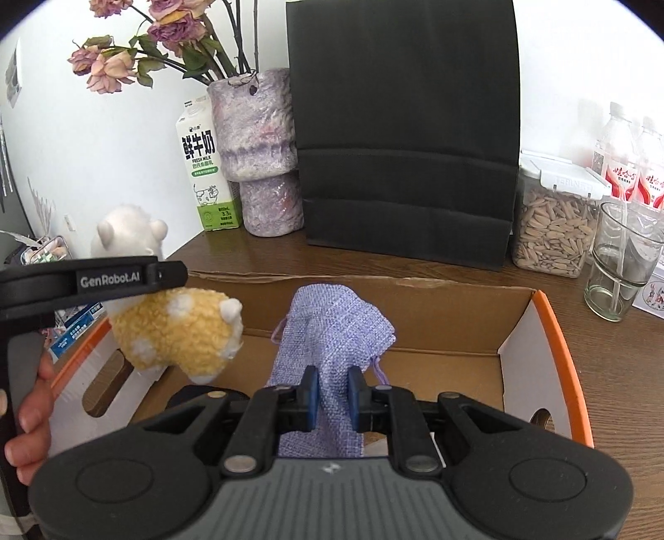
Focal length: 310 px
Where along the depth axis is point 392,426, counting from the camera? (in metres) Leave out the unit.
0.073
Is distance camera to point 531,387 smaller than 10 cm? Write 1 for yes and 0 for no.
0
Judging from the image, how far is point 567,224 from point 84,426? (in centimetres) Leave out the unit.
48.8
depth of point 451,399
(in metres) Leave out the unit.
0.087
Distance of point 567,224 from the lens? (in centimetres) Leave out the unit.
25.7
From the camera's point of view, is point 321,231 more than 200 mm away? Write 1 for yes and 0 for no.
1
